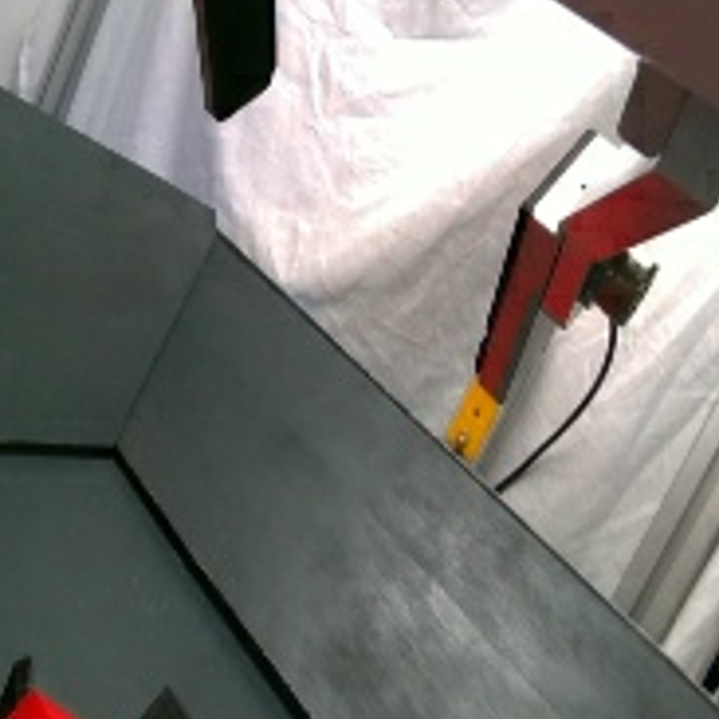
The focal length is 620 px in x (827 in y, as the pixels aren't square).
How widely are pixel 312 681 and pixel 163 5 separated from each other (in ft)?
2.53

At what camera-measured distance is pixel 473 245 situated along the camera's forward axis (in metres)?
0.62

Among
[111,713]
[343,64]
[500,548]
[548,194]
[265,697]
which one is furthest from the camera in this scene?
[343,64]

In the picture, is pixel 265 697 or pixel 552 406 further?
pixel 552 406

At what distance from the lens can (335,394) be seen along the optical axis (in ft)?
1.81

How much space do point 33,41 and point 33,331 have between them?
67.0 cm

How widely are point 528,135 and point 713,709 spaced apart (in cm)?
38.6

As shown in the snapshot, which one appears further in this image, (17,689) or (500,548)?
(500,548)

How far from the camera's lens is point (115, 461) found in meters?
0.51

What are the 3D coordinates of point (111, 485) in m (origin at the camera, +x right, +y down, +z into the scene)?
(-0.198, 0.076, 0.483)

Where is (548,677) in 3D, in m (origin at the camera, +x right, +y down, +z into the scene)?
(0.128, 0.163, 0.434)

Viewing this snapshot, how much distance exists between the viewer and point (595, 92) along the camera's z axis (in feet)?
1.89

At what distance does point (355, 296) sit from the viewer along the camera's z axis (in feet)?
2.18

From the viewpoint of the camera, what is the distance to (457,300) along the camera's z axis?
0.63 m

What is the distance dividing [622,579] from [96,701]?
1.378 ft

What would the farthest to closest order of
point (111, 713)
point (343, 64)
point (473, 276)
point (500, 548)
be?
point (343, 64)
point (473, 276)
point (500, 548)
point (111, 713)

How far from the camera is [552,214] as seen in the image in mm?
145

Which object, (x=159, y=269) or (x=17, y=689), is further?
(x=159, y=269)

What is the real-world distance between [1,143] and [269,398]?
26.2 cm

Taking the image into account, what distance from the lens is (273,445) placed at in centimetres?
51.9

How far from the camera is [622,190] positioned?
0.428ft

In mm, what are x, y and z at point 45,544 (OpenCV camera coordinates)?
(-203, 90, 386)

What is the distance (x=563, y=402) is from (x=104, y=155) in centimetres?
45.5
